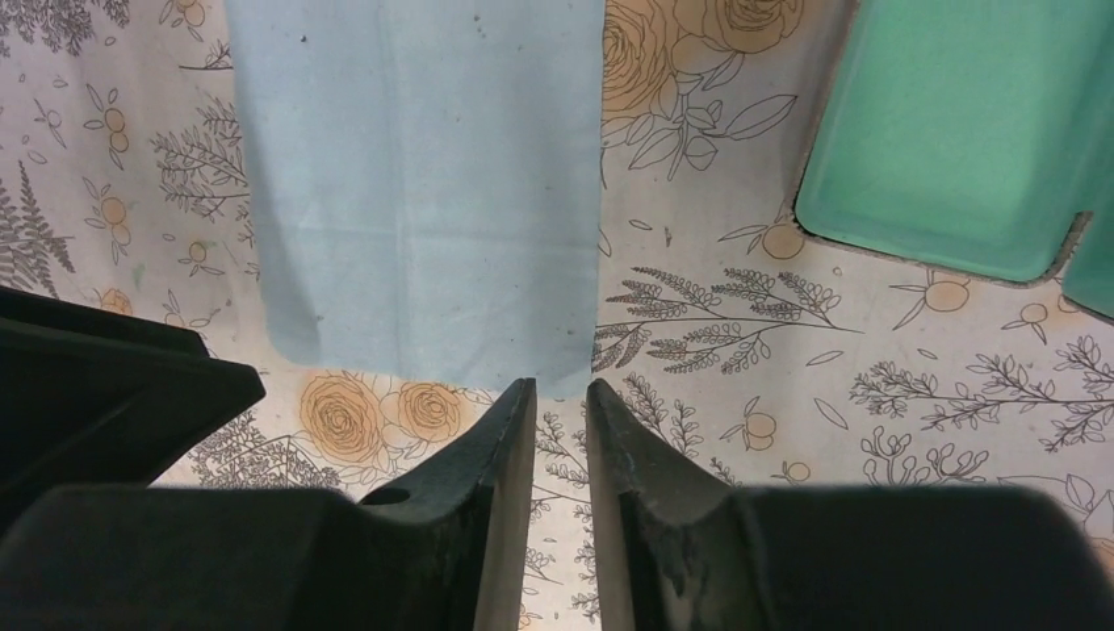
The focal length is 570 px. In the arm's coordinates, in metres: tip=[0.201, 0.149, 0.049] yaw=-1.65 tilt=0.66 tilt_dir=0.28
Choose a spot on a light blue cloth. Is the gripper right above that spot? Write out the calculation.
Light blue cloth: pixel (419, 115)
Spot straight below the gripper: (597, 341)
Error right in the picture ≈ -0.060 m
Error up in the picture ≈ 0.073 m
Picture right, in the arm's axes = (cos(yaw), sin(yaw)) = (cos(-1.65), sin(-1.65)) = (-0.079, -0.997)
Picture up, in the arm's axes = (-sin(yaw), cos(yaw)) = (0.997, -0.079)
Move = error right × picture right + error up × picture up = -0.060 × (-0.079, -0.997) + 0.073 × (0.997, -0.079) = (0.078, 0.054) m
Goal = tip + move = (0.201, 0.149) + (0.078, 0.054) = (0.279, 0.203) m
Distance to move = √(0.078² + 0.054²) = 0.095 m
Lined up (within 0.02 m)? 0.095 ≥ 0.02, so no
